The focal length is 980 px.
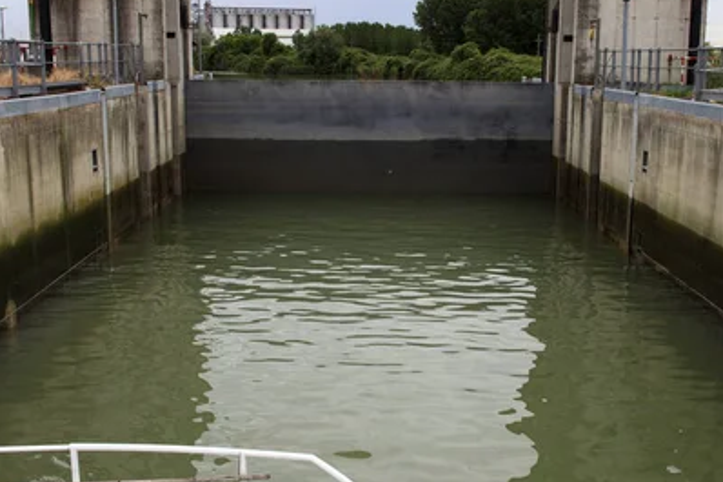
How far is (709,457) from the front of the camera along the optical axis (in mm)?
9366

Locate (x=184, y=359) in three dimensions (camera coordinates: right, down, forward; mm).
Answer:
(-2236, 1494, 12507)

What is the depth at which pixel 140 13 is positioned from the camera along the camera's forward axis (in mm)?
26490

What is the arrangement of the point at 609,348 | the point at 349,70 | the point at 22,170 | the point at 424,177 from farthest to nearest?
the point at 349,70 > the point at 424,177 > the point at 22,170 > the point at 609,348

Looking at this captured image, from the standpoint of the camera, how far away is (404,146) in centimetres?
3024

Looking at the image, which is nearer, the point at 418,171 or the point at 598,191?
the point at 598,191

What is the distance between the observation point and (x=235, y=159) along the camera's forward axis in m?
30.0

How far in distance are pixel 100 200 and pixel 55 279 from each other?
153 inches

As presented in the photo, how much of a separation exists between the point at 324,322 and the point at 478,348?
2411 millimetres

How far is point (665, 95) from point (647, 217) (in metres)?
2.98

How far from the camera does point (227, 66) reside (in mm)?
76655

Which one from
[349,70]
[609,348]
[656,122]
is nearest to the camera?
[609,348]

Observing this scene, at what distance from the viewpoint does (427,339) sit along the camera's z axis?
43.3 feet

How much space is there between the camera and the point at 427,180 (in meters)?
29.9

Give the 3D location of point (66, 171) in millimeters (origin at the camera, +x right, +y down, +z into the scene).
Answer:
(-5367, -1254, 18140)

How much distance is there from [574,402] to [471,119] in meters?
20.0

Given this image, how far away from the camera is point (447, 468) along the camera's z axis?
356 inches

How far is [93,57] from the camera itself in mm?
27310

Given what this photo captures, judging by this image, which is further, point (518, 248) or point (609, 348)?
point (518, 248)

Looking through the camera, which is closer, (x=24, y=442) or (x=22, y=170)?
(x=24, y=442)

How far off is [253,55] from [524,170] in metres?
48.0

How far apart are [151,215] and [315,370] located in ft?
44.7

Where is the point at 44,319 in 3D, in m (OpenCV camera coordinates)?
(-4.58, 1.13, 14.41)
